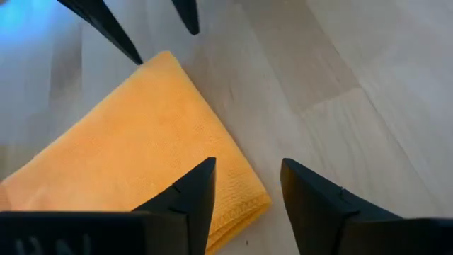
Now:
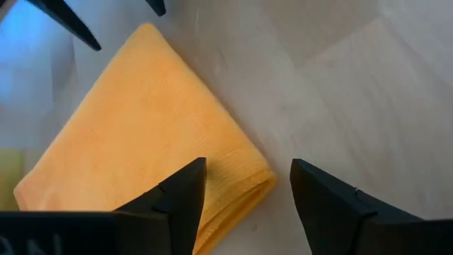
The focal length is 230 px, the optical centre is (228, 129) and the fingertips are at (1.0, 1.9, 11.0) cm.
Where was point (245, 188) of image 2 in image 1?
[248, 208]
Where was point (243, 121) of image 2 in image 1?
[245, 150]
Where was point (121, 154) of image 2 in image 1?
[127, 165]
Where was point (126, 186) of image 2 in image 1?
[128, 195]
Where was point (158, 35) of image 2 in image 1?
[177, 64]
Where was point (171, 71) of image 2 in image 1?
[185, 97]
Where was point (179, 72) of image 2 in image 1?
[192, 98]
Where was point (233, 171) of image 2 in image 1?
[236, 193]
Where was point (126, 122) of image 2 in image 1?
[136, 136]
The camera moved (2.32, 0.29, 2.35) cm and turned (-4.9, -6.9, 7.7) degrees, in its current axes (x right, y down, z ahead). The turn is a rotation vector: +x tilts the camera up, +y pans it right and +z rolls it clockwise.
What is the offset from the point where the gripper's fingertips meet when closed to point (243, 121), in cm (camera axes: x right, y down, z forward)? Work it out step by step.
Match in image 1: (245, 150)
Lens distortion: small
Corrected for the turn = (245, 150) rotated by (4.9, 6.9, -7.7) degrees = (274, 126)
Shift in x = 274 - 243 = 31 px
Pixels from centre = 274 - 228 = 46 px
Depth = (focal length * move right - pixels from centre * move ahead) / shift = (230 * 2.32 - 46 * 2.35) / 31 = (533.6 - 108.1) / 31 = 425.5 / 31 = 13.7 cm
Right of the camera = (x - centre x) * depth / focal length = (243 - 228) * 13.7 / 230 = 0.9 cm
Down from the camera = (y - centre y) * depth / focal length = (121 - 129) * 13.7 / 230 = -0.5 cm
Offset = (right, down, depth) - fingertips = (0.9, -0.5, 13.7) - (1.0, 1.9, 11.0) = (-0.1, -2.4, 2.7) cm
Would the fingertips close on that exact spot? no
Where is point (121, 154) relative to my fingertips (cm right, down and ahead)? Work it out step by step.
Match in image 1: (127, 165)
Lens distortion: small
Corrected for the turn = (127, 165) rotated by (4.9, 6.9, -7.7) degrees = (163, 155)
Shift in x = 163 - 121 = 42 px
Pixels from centre = 163 - 228 = -65 px
Depth = (focal length * move right - pixels from centre * move ahead) / shift = (230 * 2.32 - (-65) * 2.35) / 42 = (533.6 - (-152.75)) / 42 = 686.35 / 42 = 16.3 cm
Right of the camera = (x - centre x) * depth / focal length = (121 - 228) * 16.3 / 230 = -7.6 cm
Down from the camera = (y - centre y) * depth / focal length = (154 - 129) * 16.3 / 230 = 1.8 cm
Offset = (right, down, depth) - fingertips = (-7.6, 1.8, 16.3) - (1.0, 1.9, 11.0) = (-8.6, -0.1, 5.3) cm
Would the fingertips close on that exact spot? no
